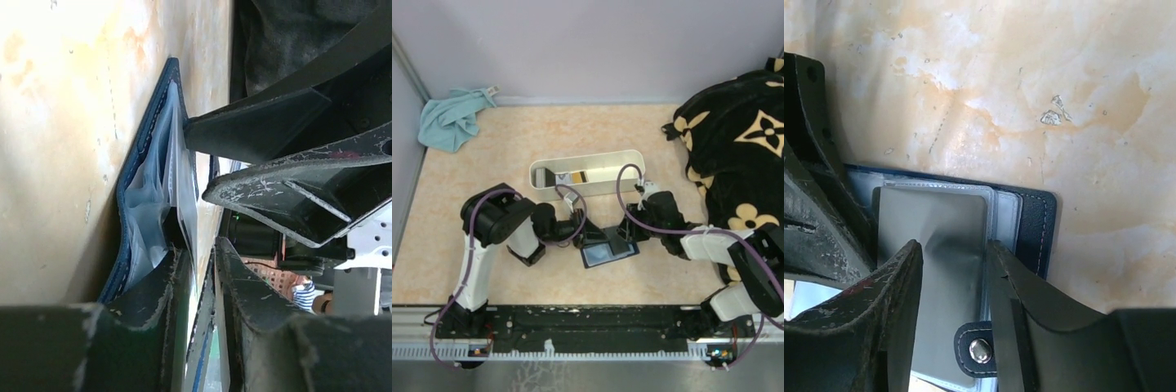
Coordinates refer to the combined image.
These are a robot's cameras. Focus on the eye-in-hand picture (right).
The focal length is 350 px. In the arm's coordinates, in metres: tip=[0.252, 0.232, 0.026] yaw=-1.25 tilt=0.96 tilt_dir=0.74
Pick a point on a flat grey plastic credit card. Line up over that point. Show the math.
Flat grey plastic credit card: pixel (937, 228)
Going straight down, the gripper lands at: (962, 244)
Gap right in the picture ≈ -0.013 m
Gap up in the picture ≈ 0.006 m
Picture right, in the arm's axes = (cos(yaw), sin(yaw)) = (cos(-1.25), sin(-1.25)) = (0.315, -0.949)
Picture up, in the arm's axes = (-sin(yaw), cos(yaw)) = (0.949, 0.315)
Move = gap right × picture right + gap up × picture up = -0.013 × (0.315, -0.949) + 0.006 × (0.949, 0.315) = (0.002, 0.014) m
Target = tip + move = (0.252, 0.232) + (0.002, 0.014) = (0.254, 0.246) m
Length of the move = √(0.002² + 0.014²) = 0.014 m
Already lined up (within 0.02 m)? 0.014 < 0.02, so yes
